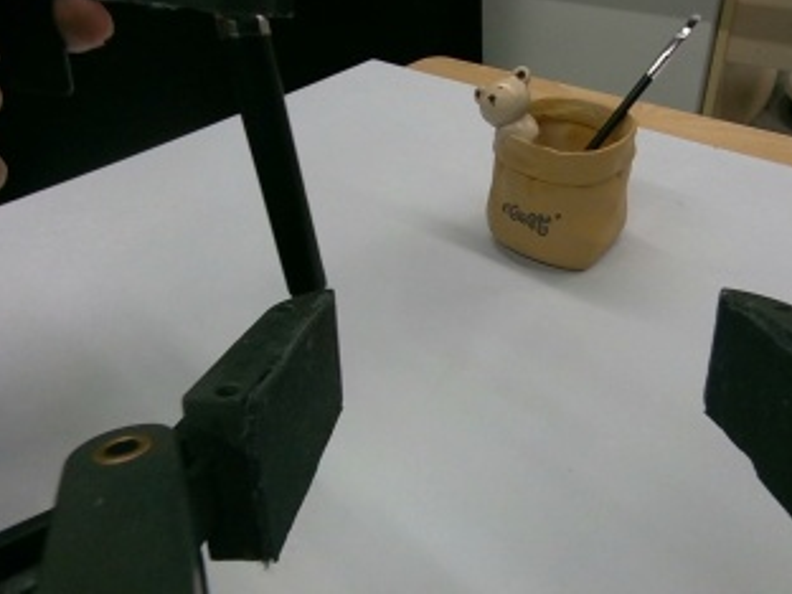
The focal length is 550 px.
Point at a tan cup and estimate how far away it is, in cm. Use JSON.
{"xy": [557, 194], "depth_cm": 29.3}
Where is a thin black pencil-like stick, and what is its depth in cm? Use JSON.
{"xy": [643, 82], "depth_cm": 29.6}
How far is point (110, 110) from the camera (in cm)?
90.2
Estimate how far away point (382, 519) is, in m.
0.215
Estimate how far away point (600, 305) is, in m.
0.301
